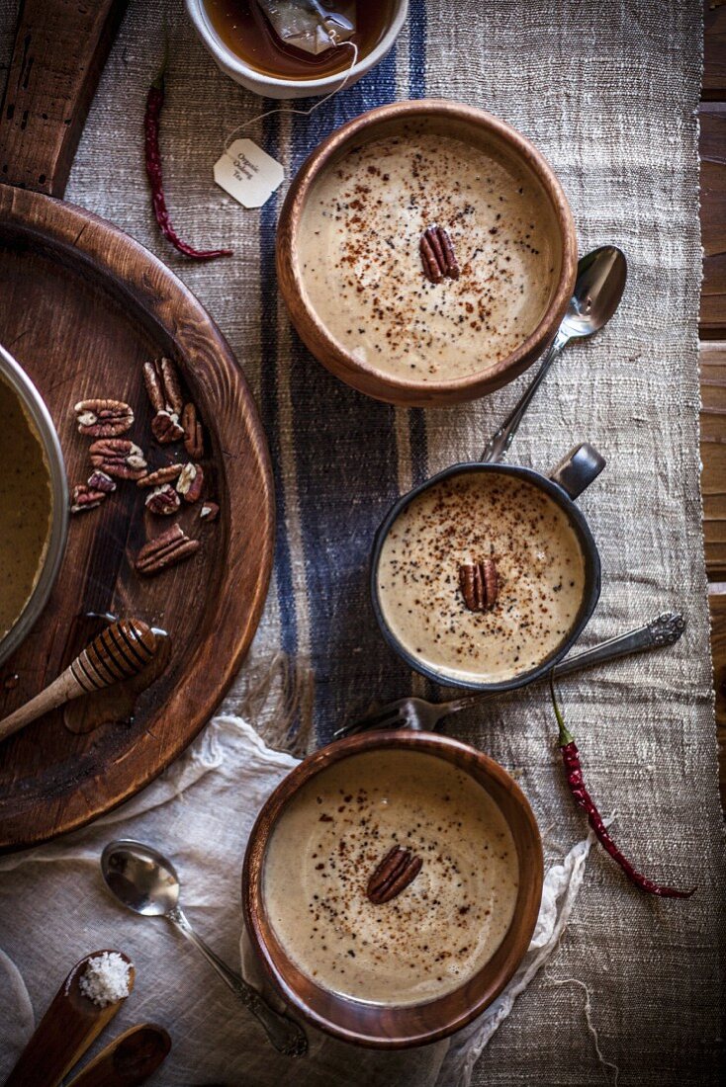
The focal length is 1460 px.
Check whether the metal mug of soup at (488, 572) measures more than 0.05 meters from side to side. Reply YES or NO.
YES
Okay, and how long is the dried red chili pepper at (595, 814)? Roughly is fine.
Around 0.12 meters
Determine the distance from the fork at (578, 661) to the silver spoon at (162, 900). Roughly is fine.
Around 0.23 meters
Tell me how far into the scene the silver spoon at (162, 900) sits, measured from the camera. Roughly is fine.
Around 0.70 meters
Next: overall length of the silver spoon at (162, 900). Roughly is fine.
Around 0.14 meters
